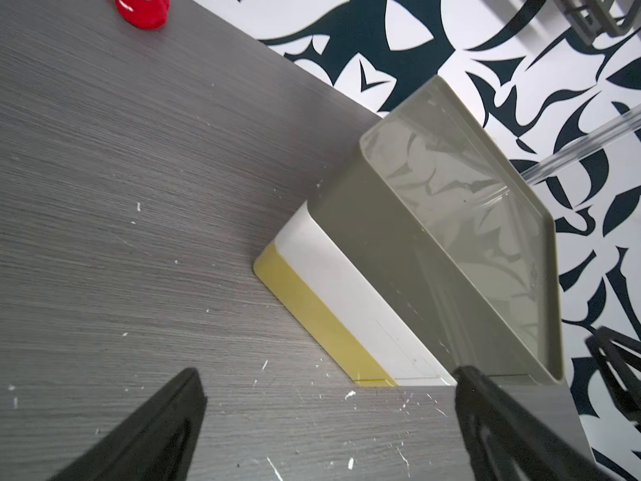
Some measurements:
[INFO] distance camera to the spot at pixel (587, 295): 65.7cm
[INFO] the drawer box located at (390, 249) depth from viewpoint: 18.5cm
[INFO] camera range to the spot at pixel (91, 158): 27.9cm
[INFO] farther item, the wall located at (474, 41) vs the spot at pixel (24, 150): the wall located at (474, 41)
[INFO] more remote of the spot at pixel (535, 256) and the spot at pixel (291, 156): the spot at pixel (291, 156)
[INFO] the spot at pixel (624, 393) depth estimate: 29.9cm
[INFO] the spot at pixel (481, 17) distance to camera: 48.1cm
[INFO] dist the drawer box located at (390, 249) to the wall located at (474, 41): 56.3cm
